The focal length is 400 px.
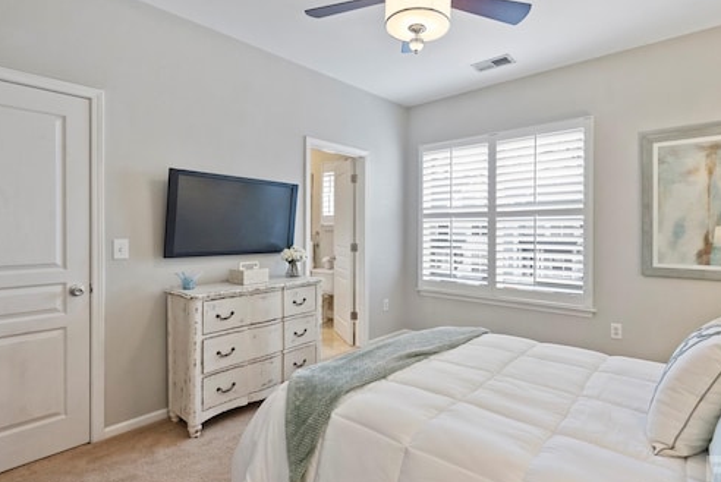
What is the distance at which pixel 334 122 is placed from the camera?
13.2ft

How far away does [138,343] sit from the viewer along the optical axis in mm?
2812

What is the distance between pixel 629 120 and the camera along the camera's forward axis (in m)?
3.18

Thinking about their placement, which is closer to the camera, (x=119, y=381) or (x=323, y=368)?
(x=323, y=368)

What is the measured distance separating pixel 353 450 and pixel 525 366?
0.92 m

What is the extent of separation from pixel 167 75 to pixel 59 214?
115 cm

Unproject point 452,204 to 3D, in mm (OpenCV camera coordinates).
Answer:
(1025, -409, 4388)

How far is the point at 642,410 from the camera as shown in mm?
1416

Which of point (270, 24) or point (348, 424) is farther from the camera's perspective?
point (270, 24)

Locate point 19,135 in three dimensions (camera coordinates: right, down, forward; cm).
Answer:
(-185, -58, 233)

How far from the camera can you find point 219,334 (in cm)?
277

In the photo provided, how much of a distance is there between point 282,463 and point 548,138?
11.1ft

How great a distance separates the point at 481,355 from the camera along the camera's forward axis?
6.73ft

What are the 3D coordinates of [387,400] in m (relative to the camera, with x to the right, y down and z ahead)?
(0.11, 0.61, 1.56)

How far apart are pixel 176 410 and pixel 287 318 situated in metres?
0.93

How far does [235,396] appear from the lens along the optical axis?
114 inches

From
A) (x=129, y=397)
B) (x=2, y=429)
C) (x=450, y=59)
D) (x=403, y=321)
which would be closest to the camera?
(x=2, y=429)

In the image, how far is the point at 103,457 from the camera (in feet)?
8.10

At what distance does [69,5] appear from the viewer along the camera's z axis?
2472 mm

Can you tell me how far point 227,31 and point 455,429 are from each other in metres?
3.13

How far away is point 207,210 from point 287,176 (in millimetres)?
839

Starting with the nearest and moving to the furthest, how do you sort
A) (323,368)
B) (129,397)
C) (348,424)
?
1. (348,424)
2. (323,368)
3. (129,397)

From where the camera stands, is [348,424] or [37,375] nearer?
[348,424]
